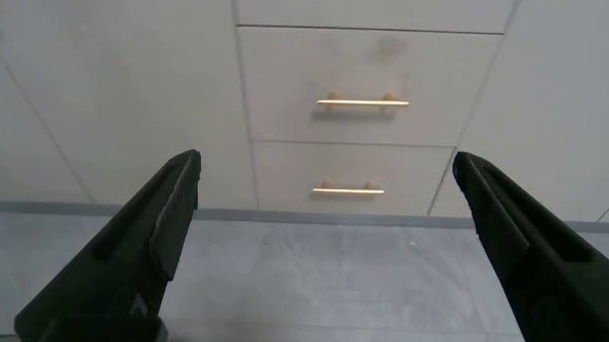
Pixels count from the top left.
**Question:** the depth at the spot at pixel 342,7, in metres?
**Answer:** Estimated at 0.479 m.

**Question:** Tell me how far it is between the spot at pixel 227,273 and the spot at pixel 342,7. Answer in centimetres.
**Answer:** roughly 60.1 cm

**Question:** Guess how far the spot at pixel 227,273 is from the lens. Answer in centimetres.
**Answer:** Maybe 76.6 cm.

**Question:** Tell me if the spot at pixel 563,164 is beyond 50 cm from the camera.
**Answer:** yes

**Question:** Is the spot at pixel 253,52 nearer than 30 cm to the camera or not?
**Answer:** no

